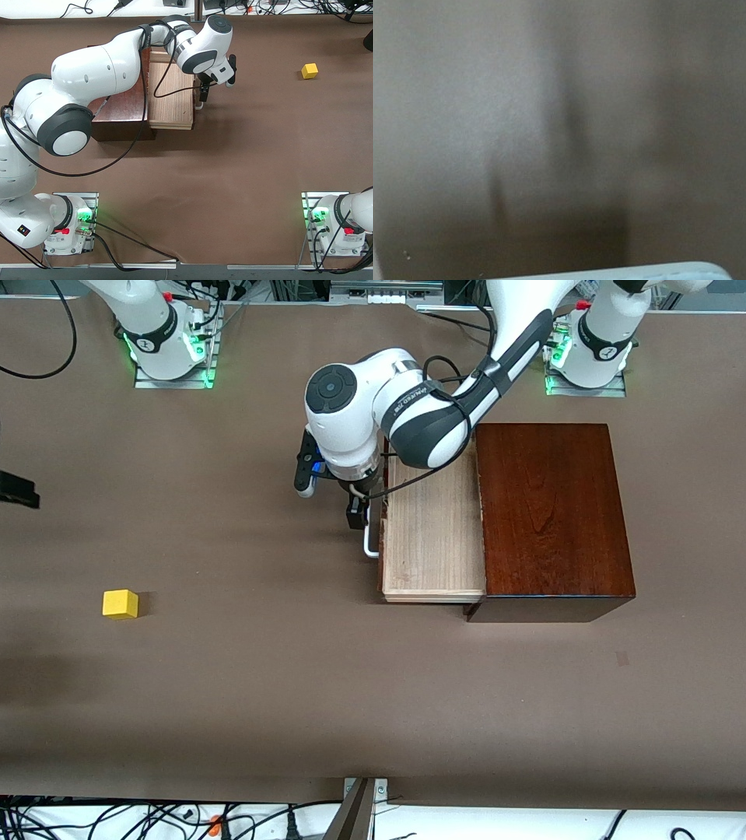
Input: the camera and the surface at (689, 181) more than 100 mm apart? Return a boolean.
Output: true
Input: I want to know how far the surface at (605, 218) is from the camera. A rough figure will do.
Output: Depth: 302 mm.
Input: Estimate depth: the surface at (416, 125). A rough figure will do.
Output: It's about 302 mm away.
Input: How far apart, point to point, are the surface at (408, 3) and the surface at (689, 181)? A rough figure will do.
Output: roughly 225 mm
Input: How far off is the surface at (529, 273) from the surface at (612, 208)? A rough figure will do.
Output: Close to 79 mm.
Input: From the camera, how far is the surface at (612, 208)? A rough figure will do.
Output: It's about 301 mm away.
